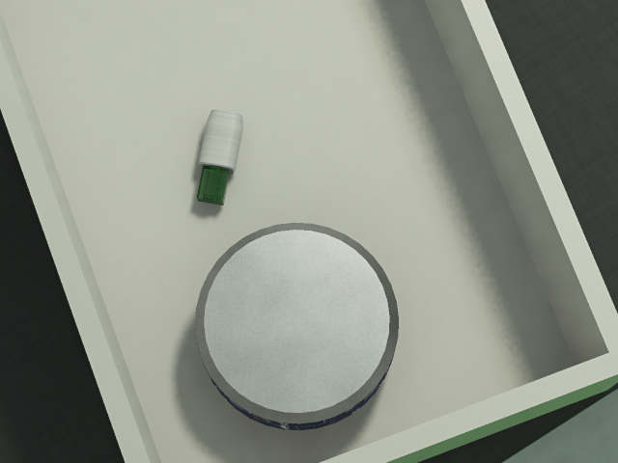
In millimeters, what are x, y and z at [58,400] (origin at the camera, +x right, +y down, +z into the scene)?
(-108, 73, 733)

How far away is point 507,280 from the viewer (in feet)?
2.431

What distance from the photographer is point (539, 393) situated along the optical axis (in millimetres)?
658

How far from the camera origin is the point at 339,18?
30.21 inches

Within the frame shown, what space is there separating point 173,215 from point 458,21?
0.151 meters

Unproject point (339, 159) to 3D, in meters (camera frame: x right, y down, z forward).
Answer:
(0.014, -0.032, 0.753)

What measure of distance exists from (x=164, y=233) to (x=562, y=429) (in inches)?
36.71

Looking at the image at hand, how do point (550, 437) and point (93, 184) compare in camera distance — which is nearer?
point (93, 184)

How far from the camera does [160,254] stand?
29.30 inches

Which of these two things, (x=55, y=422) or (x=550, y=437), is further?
(x=550, y=437)

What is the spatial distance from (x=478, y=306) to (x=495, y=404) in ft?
0.290

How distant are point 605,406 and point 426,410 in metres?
0.918

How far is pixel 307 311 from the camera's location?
0.703 metres

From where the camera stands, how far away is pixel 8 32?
2.515ft

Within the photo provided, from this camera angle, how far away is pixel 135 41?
30.13 inches

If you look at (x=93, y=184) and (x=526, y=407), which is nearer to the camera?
(x=526, y=407)

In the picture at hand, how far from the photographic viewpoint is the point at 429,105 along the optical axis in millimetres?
758

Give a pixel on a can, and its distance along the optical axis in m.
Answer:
(296,326), 0.701 m
